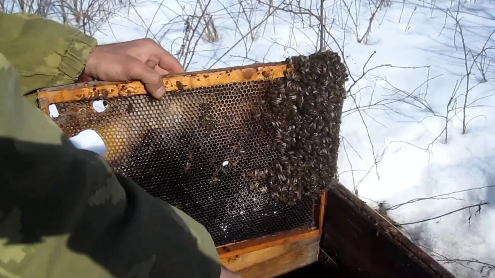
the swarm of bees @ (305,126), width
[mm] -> 113
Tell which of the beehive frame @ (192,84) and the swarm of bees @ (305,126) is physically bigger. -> beehive frame
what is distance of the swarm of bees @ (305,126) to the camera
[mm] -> 1063
